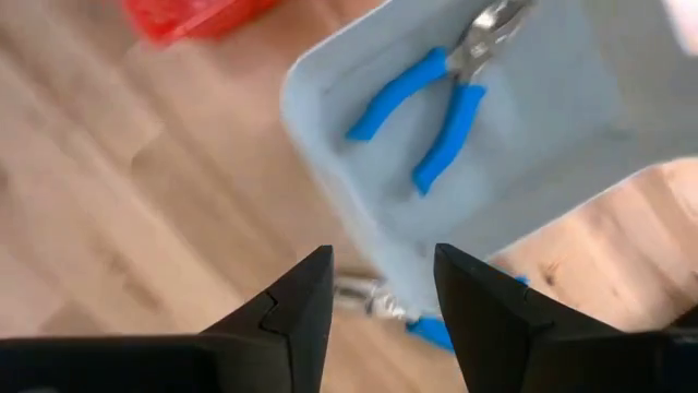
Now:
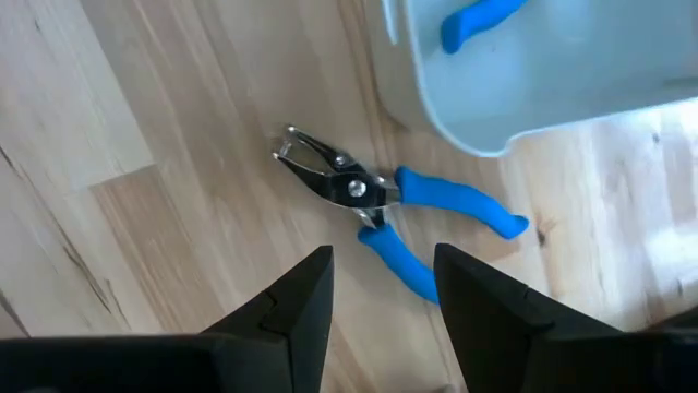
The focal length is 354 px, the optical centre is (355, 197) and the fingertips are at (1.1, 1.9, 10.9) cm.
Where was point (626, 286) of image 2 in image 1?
[642, 291]
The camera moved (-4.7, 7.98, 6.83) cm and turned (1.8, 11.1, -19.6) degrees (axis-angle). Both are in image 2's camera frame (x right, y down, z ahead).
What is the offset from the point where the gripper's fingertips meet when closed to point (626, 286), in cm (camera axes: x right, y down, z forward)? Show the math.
Same point in image 1: (642, 291)
Lens distortion: small
Corrected for the turn = (642, 291) rotated by (-1.8, -11.1, 19.6) degrees = (504, 363)
Disparity in x = 504 - 626 = -122 px
Pixels from centre = 504 - 355 = 149 px
Depth = (focal length * move right - pixels from centre * move ahead) / disparity = (354 * (-4.7) - 149 * 6.83) / (-122) = (-1663.8 - 1017.67) / (-122) = -2681.47 / (-122) = 22.0 cm
Right of the camera: about 17.1 cm
Down from the camera: about 5.6 cm
From the fingertips = (right, down, depth) - fingertips = (17.1, 5.6, 22.0) - (1.1, 1.9, 10.9) = (16.0, 3.7, 11.1) cm
Between the fingers? no
